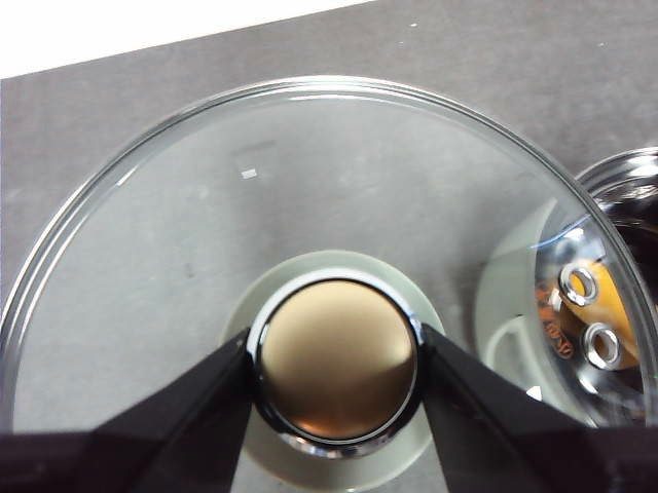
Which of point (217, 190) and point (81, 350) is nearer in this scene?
point (81, 350)

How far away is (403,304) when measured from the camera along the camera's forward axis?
0.368 feet

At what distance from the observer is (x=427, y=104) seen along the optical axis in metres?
0.191

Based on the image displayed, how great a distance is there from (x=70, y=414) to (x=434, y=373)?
415mm

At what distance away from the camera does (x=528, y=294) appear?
0.311 meters

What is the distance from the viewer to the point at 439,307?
451mm

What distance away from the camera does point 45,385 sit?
0.421 meters

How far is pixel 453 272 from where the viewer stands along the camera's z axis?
1.521ft

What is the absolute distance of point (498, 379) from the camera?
9.6 cm

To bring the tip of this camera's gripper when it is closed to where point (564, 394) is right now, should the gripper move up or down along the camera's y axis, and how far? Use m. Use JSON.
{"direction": "down", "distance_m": 0.066}

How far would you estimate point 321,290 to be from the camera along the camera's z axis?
0.111 meters

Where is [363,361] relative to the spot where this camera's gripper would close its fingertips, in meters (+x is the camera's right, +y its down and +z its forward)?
(0.006, -0.001, -0.026)

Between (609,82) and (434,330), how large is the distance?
1.810ft

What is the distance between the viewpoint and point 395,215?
48.7 centimetres

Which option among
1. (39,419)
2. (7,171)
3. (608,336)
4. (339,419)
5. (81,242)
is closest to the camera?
(339,419)

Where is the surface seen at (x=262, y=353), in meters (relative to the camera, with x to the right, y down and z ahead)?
(-0.017, 0.025, 0.109)

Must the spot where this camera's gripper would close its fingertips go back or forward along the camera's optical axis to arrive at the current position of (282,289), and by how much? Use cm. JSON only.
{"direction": "back", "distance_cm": 1.9}

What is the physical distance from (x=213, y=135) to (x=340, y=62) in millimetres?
177

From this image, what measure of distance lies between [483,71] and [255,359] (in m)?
0.534

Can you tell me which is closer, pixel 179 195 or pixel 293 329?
pixel 293 329

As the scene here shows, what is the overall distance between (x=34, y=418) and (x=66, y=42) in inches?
15.71

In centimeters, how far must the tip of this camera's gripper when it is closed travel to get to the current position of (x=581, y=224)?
11.6

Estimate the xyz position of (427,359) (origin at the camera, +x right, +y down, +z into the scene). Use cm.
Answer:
(2.2, 2.8, 11.4)

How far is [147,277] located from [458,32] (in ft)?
1.510

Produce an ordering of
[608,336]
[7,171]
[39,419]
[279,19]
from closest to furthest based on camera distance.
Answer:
[608,336] < [39,419] < [7,171] < [279,19]

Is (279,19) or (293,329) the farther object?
(279,19)

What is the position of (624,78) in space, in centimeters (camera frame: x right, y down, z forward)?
(33.3, -19.6, 54.3)
